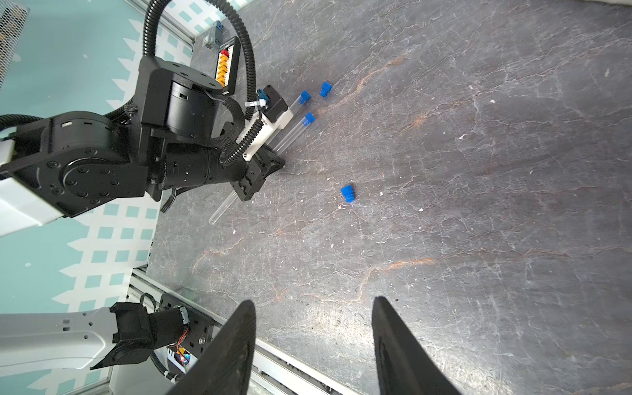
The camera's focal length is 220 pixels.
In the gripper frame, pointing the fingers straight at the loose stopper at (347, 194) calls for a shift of 2.0 inches right and 2.4 inches down.
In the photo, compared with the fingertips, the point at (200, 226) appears higher.
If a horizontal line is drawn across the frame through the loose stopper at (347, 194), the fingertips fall below it.
